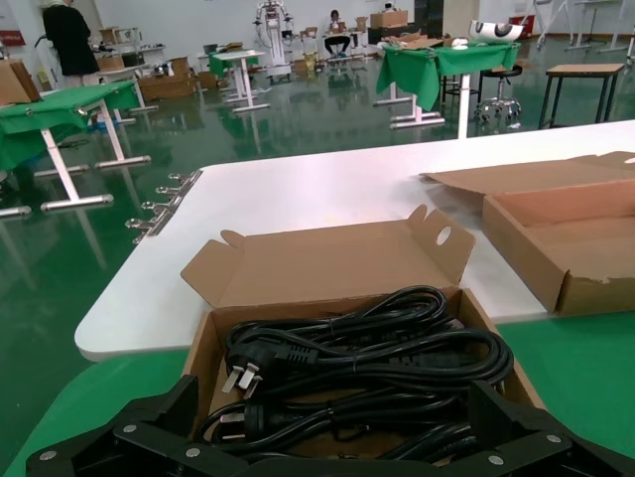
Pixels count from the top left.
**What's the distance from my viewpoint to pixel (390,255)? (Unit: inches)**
17.5

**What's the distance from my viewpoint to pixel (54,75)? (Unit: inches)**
198.5

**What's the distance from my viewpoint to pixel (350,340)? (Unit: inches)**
13.3

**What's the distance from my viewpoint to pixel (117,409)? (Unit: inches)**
12.5

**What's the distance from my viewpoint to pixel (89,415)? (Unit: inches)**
12.4

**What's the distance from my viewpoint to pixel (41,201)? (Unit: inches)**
117.0

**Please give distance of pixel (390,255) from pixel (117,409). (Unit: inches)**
12.0

